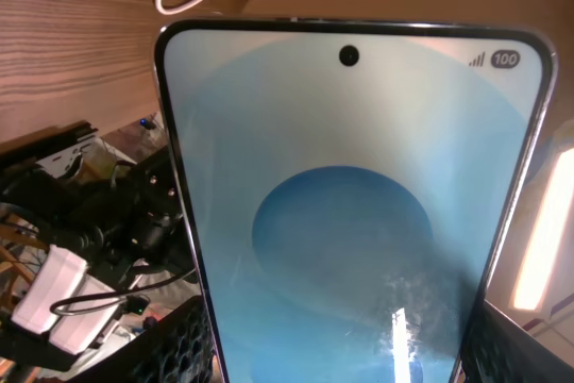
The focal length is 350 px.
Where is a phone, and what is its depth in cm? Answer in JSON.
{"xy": [353, 126], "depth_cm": 6.6}
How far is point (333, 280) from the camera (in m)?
0.08
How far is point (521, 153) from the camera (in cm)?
6.7
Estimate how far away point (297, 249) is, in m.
0.08
